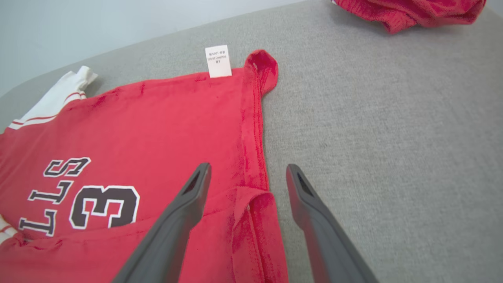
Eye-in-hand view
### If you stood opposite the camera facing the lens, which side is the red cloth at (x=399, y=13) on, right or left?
left

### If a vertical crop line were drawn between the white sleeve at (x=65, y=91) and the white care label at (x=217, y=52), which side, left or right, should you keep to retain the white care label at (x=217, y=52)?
right

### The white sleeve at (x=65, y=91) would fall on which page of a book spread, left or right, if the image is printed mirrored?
right

